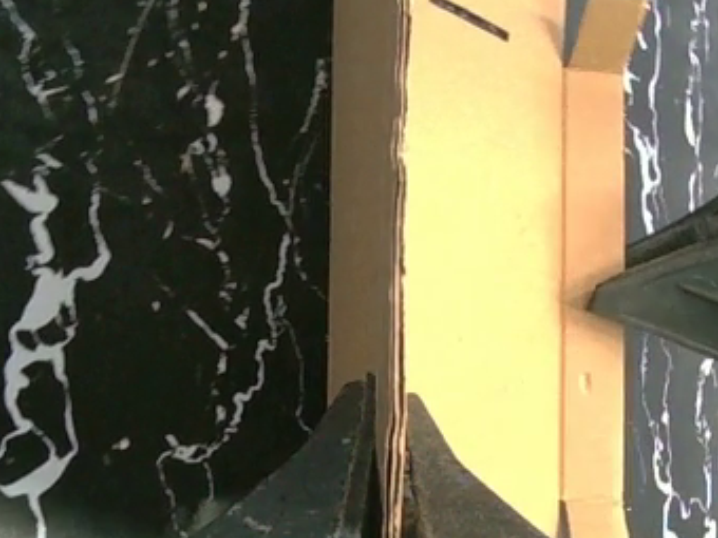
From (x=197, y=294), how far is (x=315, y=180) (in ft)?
0.192

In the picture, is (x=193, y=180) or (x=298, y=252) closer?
(x=193, y=180)

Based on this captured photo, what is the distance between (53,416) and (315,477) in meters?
0.140

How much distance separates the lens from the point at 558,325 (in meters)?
0.321

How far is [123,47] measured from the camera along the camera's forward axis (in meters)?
0.235

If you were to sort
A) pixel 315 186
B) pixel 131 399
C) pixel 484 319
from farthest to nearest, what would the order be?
1. pixel 484 319
2. pixel 315 186
3. pixel 131 399

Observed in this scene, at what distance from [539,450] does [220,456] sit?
12.4 cm

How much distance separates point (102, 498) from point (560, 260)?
7.62 inches

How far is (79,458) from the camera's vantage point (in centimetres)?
22.0

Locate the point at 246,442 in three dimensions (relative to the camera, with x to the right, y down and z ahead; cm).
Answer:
(-3.5, 5.4, 25.6)

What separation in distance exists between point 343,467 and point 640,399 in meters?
0.350

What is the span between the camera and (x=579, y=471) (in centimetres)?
31.1

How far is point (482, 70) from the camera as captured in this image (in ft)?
1.045

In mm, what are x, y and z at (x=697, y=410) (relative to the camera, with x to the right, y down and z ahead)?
(193, 81, 461)

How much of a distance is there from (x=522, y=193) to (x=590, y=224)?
3.5 centimetres

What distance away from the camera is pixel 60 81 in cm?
22.2

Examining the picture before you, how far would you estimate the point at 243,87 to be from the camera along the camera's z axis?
0.261 meters

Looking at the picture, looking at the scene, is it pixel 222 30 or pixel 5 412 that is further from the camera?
pixel 222 30

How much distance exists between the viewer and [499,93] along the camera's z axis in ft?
1.056

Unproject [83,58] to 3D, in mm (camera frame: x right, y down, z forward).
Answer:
(-74, -56, 227)

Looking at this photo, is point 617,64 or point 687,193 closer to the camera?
point 617,64

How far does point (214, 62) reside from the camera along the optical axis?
25.4 cm

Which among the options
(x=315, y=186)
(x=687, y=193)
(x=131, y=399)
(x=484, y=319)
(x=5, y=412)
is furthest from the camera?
(x=687, y=193)
